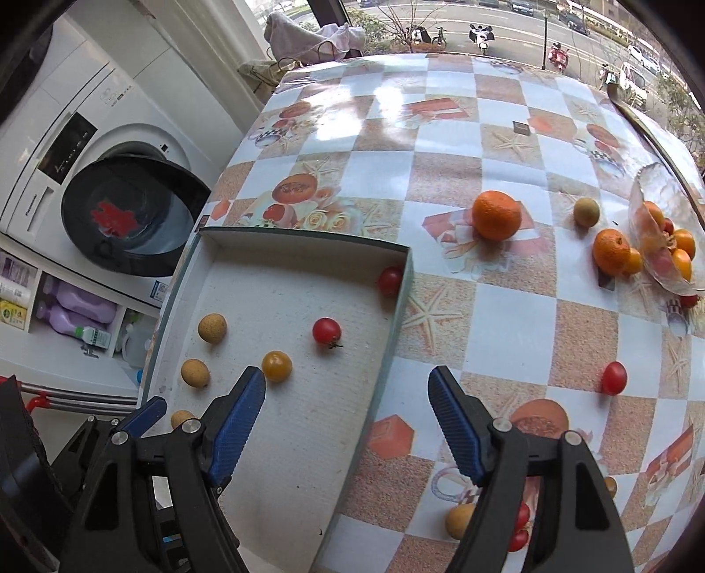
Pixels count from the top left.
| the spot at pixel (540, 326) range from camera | 15.3 cm |
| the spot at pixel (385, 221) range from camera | 21.5 cm |
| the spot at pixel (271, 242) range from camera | 22.1 cm |
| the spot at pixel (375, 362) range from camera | 18.1 cm |
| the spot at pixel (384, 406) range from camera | 17.3 cm |
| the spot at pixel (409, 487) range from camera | 14.9 cm |
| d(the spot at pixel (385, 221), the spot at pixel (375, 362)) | 11.4 cm |
